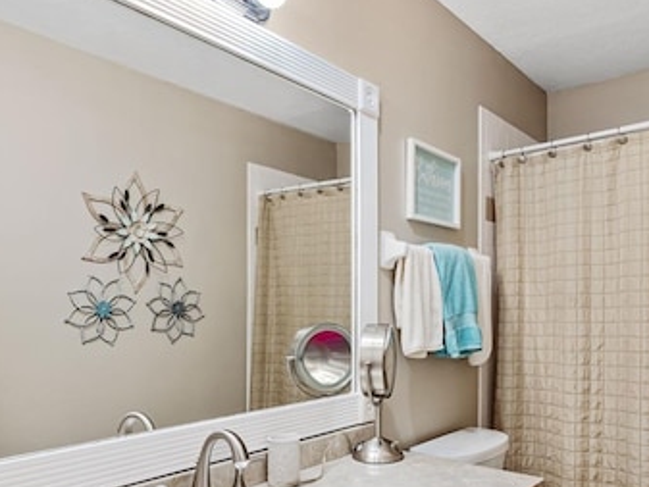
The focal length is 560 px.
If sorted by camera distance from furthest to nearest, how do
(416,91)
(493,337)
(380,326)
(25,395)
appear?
1. (493,337)
2. (416,91)
3. (380,326)
4. (25,395)

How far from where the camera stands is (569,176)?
2188 mm

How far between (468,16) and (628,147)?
777 millimetres

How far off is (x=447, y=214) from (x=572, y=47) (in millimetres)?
1005

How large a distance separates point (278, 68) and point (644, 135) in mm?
1406

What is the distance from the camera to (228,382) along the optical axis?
1.27 meters

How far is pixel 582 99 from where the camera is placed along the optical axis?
2.80 metres

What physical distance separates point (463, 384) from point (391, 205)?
0.81 metres

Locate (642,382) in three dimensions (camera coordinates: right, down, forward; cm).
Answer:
(115, 50, 190)

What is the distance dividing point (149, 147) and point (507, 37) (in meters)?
1.73

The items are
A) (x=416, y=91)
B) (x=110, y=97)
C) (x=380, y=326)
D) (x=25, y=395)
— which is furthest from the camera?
(x=416, y=91)

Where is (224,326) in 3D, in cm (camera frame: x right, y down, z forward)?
(-23, 19, 128)

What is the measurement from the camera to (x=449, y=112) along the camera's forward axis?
213 cm

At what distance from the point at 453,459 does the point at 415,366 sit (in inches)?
12.9

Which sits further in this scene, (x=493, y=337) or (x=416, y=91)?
(x=493, y=337)

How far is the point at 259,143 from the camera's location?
143 cm

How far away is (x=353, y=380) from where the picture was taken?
1.61 meters

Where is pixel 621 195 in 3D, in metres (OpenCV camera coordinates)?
(1.12, -0.18, 2.06)

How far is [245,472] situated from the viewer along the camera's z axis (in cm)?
119

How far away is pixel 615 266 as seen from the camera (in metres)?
2.03

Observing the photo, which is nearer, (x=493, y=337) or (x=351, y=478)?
(x=351, y=478)

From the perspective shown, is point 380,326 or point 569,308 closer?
point 380,326

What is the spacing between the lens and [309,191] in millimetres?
1537
